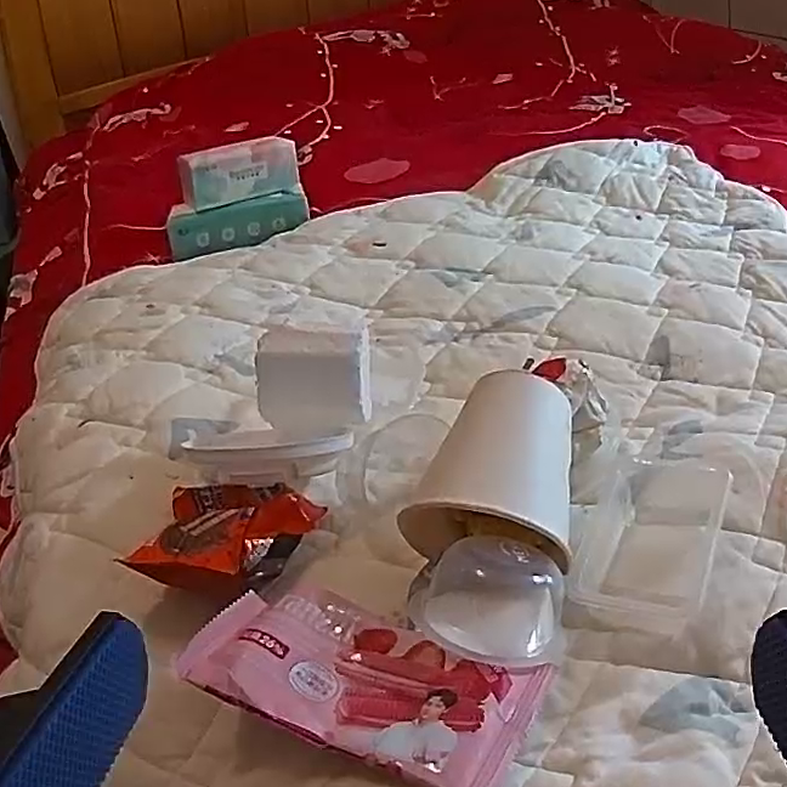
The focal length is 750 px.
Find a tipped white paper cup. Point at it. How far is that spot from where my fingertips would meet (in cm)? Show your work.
Where the fingertips would meet: pixel (448, 615), depth ≈ 12.9 cm
Tipped white paper cup: pixel (500, 464), depth ≈ 31.9 cm
Forward = object depth - fingertip depth = 31.9 - 12.9 = 19.0 cm
Right of the fingertips ≈ 2.4 cm
Down from the fingertips ≈ -1.3 cm
Distance = √(forward² + right² + down²) = √(19.0² + 2.4² + (-1.3)²) = 19.2 cm
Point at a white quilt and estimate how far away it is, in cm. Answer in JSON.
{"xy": [749, 361], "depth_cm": 48.5}
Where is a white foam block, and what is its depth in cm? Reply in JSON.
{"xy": [315, 373], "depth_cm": 41.0}
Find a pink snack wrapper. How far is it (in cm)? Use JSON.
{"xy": [373, 683], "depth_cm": 27.0}
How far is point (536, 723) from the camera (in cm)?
27.2
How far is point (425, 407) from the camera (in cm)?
47.7
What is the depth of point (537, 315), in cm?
55.4
